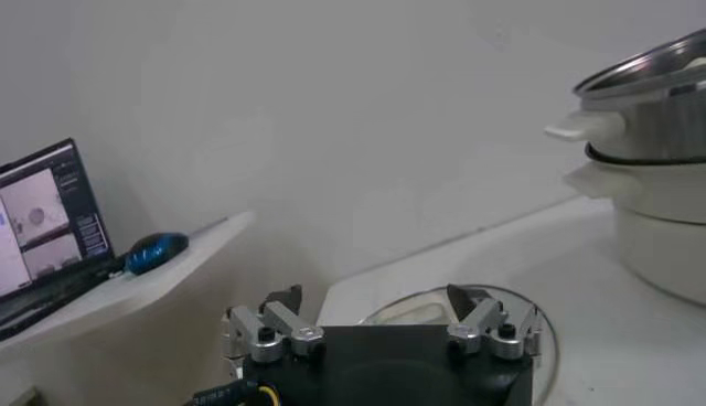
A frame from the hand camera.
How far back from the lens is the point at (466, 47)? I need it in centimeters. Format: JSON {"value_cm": 61.7}
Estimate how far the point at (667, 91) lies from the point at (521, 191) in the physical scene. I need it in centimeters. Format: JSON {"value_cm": 40.4}
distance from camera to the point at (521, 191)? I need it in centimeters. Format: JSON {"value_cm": 67.0}
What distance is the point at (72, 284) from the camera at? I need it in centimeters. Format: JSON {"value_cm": 56.1}
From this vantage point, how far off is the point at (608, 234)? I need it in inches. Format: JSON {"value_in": 20.1}
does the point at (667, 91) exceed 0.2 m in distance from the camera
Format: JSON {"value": true}
